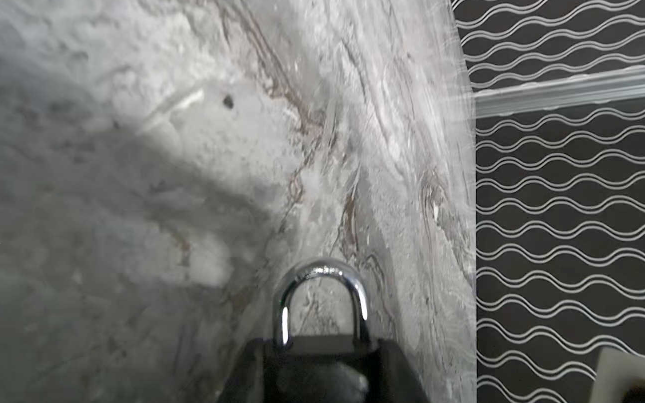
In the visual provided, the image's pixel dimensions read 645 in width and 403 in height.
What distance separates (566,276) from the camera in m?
0.556

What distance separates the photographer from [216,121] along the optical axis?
0.331 feet

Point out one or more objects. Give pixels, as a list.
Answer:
- short chrome shackle (322,268)

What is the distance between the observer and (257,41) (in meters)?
0.116

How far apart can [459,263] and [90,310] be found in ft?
1.444

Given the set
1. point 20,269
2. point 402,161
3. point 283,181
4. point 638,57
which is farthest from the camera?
point 638,57

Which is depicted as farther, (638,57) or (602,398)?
(638,57)

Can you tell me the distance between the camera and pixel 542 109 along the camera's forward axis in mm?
659

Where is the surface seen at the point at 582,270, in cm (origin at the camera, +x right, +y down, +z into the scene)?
(42.2, 10.1, 54.8)

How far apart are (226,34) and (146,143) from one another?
4.4 centimetres

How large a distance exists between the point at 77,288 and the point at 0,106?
35mm

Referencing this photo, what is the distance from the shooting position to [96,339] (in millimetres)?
75

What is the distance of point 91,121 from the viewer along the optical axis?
72mm

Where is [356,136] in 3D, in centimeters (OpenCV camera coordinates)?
(1.9, -3.5, 18.5)

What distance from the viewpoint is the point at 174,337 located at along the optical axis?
0.091 m

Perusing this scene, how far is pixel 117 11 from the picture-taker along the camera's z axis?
0.076m

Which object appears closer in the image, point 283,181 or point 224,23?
point 224,23

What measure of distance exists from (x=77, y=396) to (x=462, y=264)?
1.548 ft
